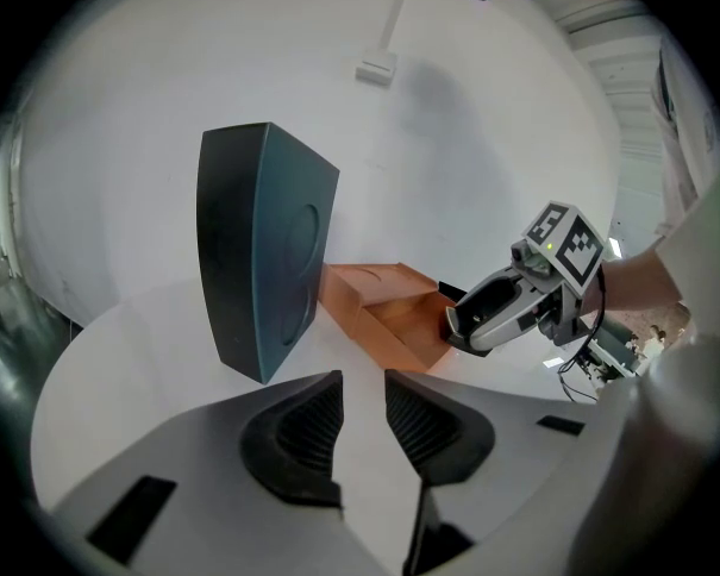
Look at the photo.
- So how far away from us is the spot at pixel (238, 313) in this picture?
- 13.7 centimetres
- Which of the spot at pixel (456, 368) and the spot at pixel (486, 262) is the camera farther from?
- The spot at pixel (486, 262)
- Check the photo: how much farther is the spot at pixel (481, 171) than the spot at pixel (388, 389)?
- 32.3 centimetres
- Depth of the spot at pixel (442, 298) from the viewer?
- 40.0 centimetres
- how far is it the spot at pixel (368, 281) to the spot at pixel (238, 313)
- 24.4 centimetres
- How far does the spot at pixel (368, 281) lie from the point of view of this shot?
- 34.6 centimetres
